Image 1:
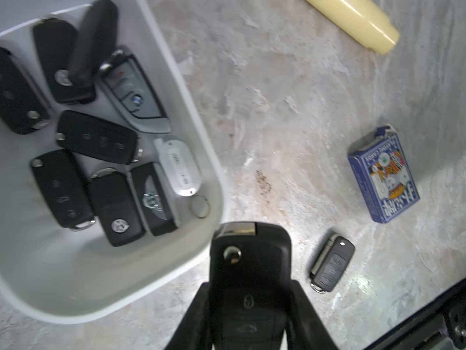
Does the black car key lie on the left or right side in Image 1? left
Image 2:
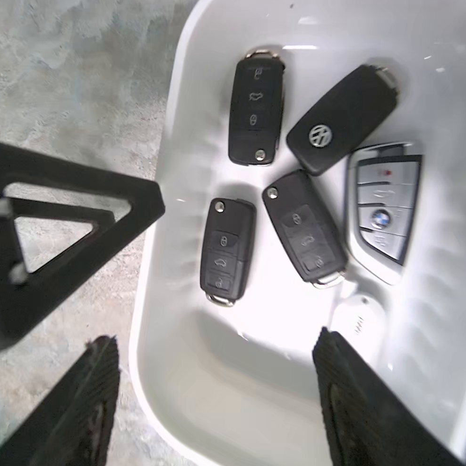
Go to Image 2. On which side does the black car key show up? right
